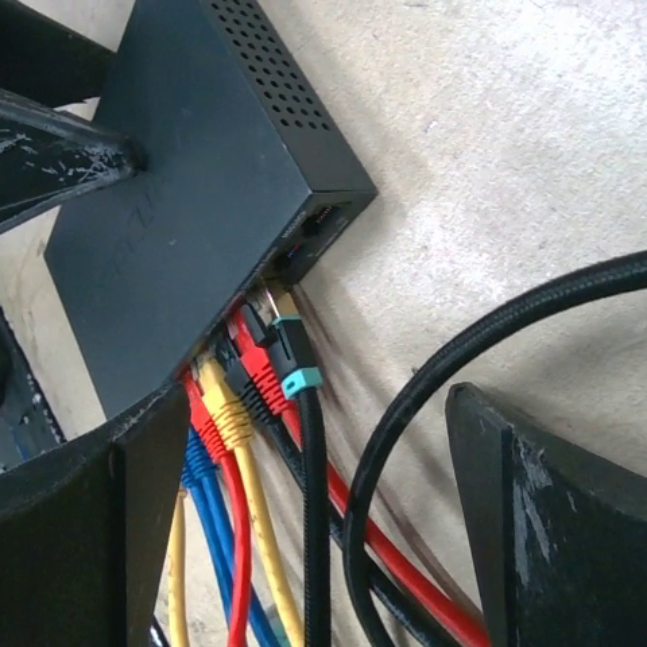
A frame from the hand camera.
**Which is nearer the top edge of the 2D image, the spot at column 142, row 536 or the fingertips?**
the fingertips

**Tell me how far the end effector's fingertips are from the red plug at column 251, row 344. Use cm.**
about 4.5 cm

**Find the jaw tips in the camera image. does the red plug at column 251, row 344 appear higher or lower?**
higher

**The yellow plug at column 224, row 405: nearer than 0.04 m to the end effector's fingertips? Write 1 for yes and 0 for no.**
0

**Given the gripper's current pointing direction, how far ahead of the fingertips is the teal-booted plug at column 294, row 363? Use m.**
about 0.024 m

